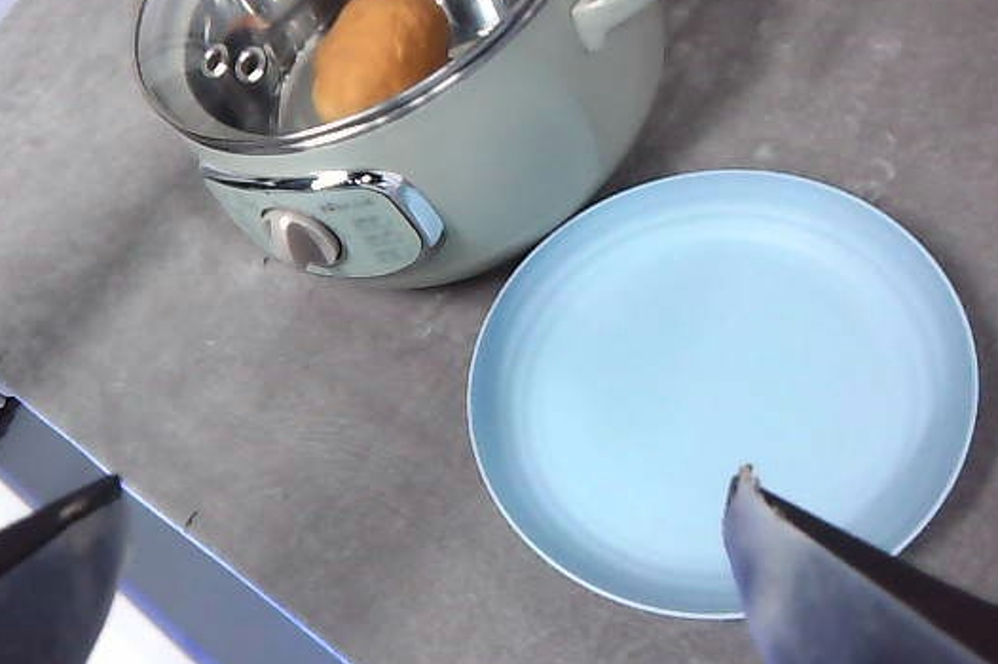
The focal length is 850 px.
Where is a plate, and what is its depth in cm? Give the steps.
Position in the image: (720, 382)
Endpoints: (485, 485), (956, 291)
Apparent size = √((956 − 485)² + (485 − 291)²) = 509 px
Real size ≈ 20.1 cm
Distance = focal length × real size ÷ apparent size = 850 × 20.1 ÷ 509 = 33.6 cm
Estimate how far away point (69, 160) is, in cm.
65.8
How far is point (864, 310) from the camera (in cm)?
35.8
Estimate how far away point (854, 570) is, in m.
0.101
